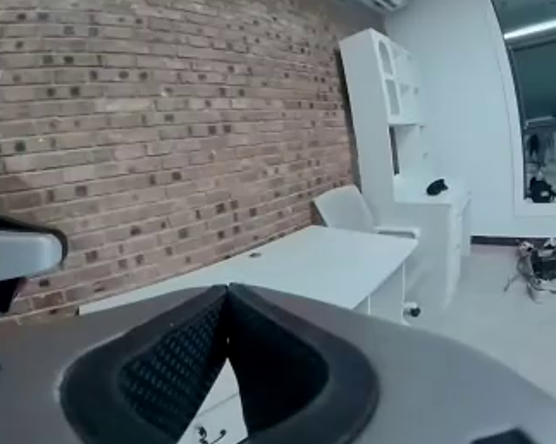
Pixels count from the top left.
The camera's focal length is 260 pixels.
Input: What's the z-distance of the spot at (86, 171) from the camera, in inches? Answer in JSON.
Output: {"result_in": 29}
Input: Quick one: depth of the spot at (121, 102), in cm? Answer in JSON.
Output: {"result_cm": 77}
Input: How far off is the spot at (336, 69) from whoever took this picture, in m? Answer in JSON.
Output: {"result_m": 1.70}
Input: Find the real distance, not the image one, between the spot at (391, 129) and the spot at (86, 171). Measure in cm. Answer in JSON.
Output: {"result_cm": 240}
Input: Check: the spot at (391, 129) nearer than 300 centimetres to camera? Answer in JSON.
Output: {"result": true}
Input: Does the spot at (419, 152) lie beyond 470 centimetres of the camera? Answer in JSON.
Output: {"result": false}
